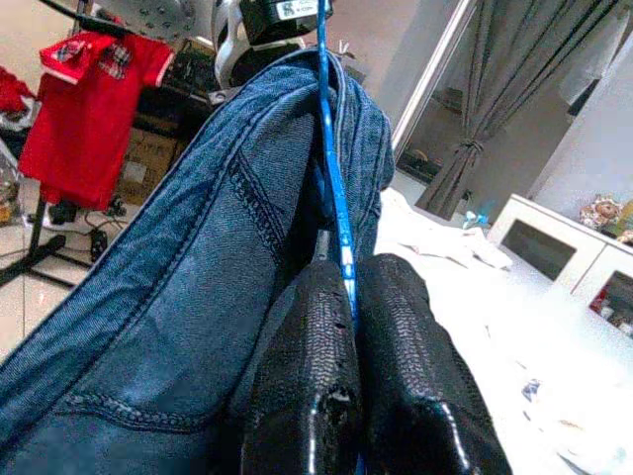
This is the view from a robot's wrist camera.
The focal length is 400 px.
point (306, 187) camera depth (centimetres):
16.0
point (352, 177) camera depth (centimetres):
15.5
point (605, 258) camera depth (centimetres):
104.4
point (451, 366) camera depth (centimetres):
6.0
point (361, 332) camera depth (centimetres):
7.2
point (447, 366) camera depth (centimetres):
6.0
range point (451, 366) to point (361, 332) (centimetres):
1.7
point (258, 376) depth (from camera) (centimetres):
6.4
